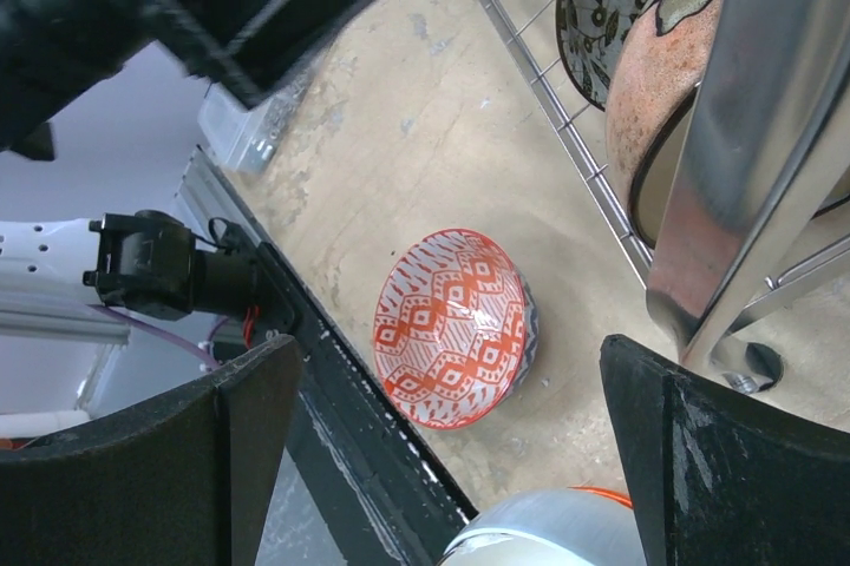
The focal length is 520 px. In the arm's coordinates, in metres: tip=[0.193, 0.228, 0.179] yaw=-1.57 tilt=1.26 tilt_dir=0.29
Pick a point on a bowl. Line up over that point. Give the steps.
Bowl: at (455, 318)
Where the gripper would land: (661, 380)
Offset right in the picture ≈ -0.130 m
Offset up in the picture ≈ 0.048 m
Picture right, in the arm's axes = (cos(yaw), sin(yaw)) = (cos(-1.57), sin(-1.57)) = (0.001, -1.000)
Picture up, in the arm's axes = (-sin(yaw), cos(yaw)) = (1.000, 0.001)
Move = offset right * picture right + offset up * picture up = -0.130 * (0.001, -1.000) + 0.048 * (1.000, 0.001) = (0.048, 0.130) m
New position = tip + move = (0.193, 0.228) + (0.048, 0.130) = (0.241, 0.358) m
Distance to move = sqrt(0.048^2 + 0.130^2) = 0.139 m
Lined up before moving (within 0.02 m)? 0.139 >= 0.02, so no
